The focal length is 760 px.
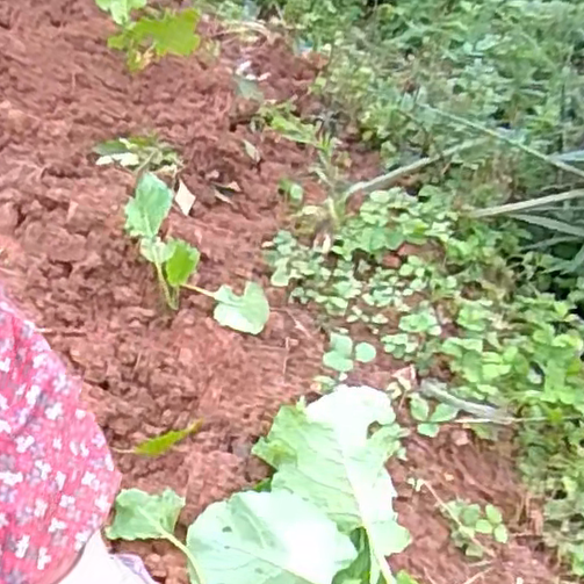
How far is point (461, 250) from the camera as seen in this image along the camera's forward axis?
99.8cm

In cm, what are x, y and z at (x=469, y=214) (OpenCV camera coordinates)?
(24.3, -10.6, 105.3)

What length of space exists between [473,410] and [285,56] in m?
0.933

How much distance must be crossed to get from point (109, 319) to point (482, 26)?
1.796m

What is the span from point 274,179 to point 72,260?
0.395 meters

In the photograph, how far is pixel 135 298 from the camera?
765 millimetres

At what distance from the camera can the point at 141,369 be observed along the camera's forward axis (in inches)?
27.51

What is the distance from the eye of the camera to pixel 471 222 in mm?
1037

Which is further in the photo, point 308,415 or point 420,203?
point 420,203

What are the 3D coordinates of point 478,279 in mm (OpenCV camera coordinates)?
(240, -16, 982)

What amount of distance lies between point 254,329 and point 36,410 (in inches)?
15.15

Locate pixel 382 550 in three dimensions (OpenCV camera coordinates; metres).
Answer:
(0.062, 0.176, 0.511)

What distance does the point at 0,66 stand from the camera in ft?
3.560

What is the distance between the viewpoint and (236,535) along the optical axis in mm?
513

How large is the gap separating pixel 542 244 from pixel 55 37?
84.5 centimetres

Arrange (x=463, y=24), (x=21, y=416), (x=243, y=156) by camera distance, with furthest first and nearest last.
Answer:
(x=463, y=24) > (x=243, y=156) > (x=21, y=416)

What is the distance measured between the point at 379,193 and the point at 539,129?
0.289 meters

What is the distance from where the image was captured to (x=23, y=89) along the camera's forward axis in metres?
1.085

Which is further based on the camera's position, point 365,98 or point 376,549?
point 365,98

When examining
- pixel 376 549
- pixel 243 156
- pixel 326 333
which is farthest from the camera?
pixel 243 156

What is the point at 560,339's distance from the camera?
2.750 feet

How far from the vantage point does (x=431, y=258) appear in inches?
38.42

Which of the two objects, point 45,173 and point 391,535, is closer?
point 391,535
